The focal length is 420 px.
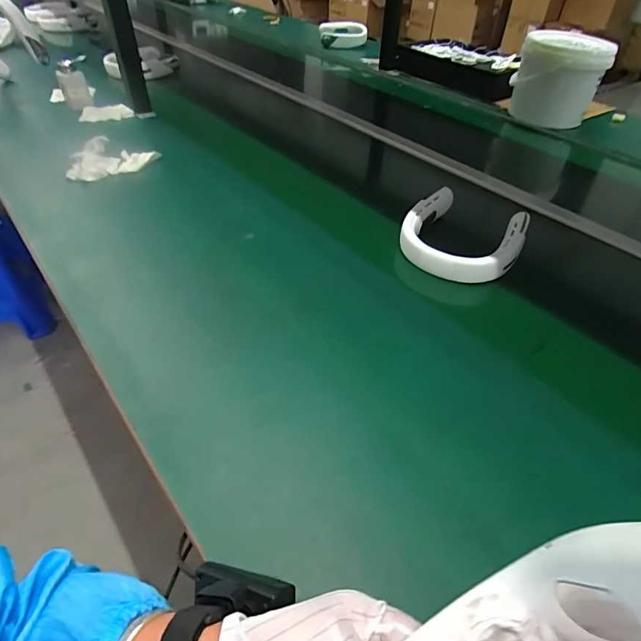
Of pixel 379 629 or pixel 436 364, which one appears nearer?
pixel 379 629

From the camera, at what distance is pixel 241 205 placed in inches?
29.65

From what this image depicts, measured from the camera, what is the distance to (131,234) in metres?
0.704

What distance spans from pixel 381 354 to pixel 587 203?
104.8cm

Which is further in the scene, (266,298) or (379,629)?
(266,298)

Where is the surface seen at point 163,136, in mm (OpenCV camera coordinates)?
(-379, -447, 1036)

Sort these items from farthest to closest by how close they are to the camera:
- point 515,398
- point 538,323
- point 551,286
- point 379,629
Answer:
point 551,286, point 538,323, point 515,398, point 379,629

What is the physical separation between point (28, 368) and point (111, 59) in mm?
1047

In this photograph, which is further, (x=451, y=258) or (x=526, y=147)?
(x=526, y=147)

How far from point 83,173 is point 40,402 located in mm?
862

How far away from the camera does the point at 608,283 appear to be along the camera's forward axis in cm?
139.3

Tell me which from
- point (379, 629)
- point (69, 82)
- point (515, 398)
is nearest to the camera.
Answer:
point (379, 629)

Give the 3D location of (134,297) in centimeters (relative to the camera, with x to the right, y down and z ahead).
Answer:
(-25.1, -3.2, 57.9)

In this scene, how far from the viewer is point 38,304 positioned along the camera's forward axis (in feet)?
5.044

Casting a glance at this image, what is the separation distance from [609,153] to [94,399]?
1637 mm

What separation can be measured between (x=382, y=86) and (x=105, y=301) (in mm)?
1434

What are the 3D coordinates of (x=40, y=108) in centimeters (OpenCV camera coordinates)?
(-75.7, -57.5, 117.2)

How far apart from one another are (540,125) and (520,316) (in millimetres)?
958

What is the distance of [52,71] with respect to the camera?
128.0 cm

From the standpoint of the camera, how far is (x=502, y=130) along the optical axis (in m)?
1.270

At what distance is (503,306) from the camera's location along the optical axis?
60.0cm

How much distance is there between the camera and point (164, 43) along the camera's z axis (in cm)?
197.4

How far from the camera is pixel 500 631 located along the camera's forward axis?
0.215 m
